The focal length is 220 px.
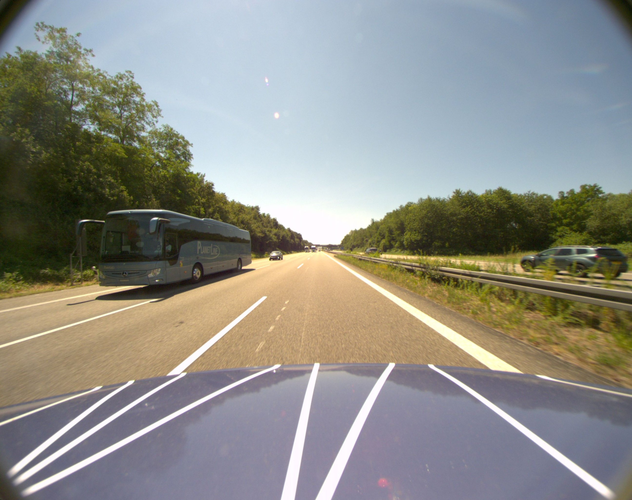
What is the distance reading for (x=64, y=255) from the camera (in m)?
14.7

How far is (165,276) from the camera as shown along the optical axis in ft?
29.4

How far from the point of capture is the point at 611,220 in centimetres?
4256

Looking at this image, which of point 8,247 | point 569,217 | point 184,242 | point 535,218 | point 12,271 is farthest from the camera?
point 535,218

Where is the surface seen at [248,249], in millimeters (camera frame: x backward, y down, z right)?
(-19289, -300, -6002)

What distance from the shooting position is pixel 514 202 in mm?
59213

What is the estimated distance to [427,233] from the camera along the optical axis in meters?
60.3

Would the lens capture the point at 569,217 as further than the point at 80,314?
Yes

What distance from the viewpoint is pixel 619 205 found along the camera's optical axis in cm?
4181

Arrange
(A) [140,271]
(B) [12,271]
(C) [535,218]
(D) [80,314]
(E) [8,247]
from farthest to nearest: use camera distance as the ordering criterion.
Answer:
(C) [535,218] → (E) [8,247] → (B) [12,271] → (A) [140,271] → (D) [80,314]

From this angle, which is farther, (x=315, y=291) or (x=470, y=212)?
(x=470, y=212)

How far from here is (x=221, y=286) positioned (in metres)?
11.1

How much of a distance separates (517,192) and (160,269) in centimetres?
7976

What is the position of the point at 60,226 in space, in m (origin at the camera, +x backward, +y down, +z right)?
(-14.71, -1.71, -17.02)

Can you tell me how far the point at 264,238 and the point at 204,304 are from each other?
6301 centimetres

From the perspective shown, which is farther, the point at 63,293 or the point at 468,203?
the point at 468,203

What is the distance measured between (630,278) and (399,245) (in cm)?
6659

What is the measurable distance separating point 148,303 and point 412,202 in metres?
78.3

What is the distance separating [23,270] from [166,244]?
10.7m

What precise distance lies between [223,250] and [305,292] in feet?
27.4

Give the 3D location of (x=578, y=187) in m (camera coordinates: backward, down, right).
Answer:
(-51.80, -15.17, 61.11)

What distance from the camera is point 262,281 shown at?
12.4m

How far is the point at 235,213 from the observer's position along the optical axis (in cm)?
5025
